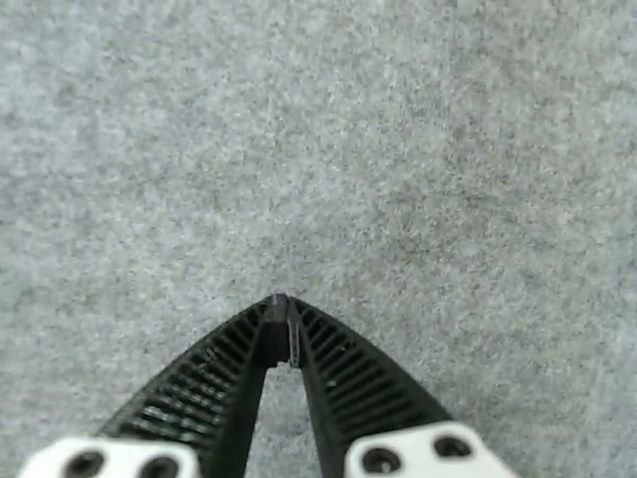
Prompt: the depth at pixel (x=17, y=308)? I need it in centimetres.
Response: 14.6 cm

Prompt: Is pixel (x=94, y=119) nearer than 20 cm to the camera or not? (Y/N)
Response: Y

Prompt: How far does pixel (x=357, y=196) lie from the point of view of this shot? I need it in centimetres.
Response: 15.7 cm

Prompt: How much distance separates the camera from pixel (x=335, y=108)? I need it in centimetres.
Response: 15.8 cm

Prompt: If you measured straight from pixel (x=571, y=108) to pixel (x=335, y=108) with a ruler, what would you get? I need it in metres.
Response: 0.087 m

